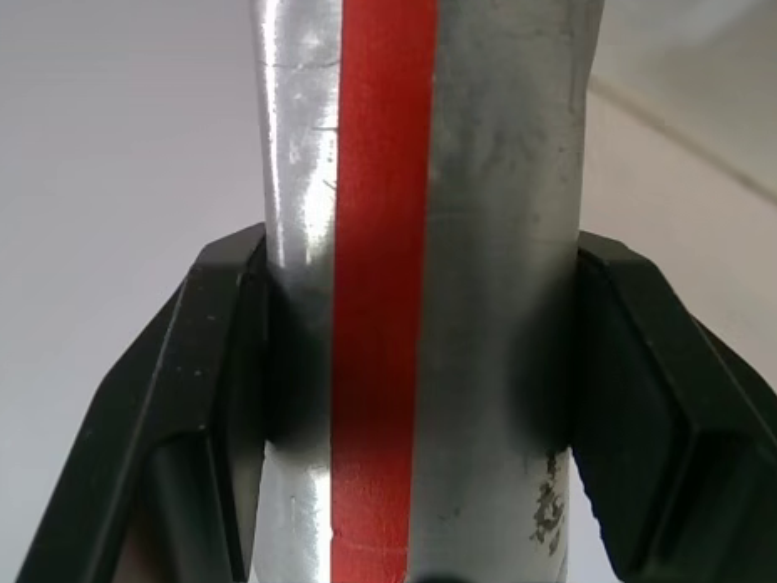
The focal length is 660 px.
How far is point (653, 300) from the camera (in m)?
0.073
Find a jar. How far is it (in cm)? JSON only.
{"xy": [419, 139], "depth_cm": 6.9}
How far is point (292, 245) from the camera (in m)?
0.076
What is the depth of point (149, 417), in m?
0.061
